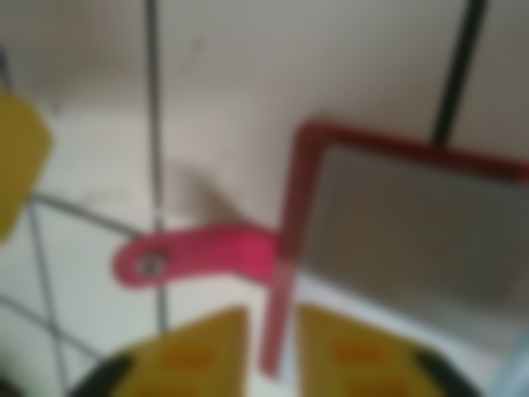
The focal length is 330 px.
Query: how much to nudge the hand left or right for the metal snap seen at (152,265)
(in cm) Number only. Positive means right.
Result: -4.1
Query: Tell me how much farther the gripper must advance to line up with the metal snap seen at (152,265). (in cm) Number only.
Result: 2.3
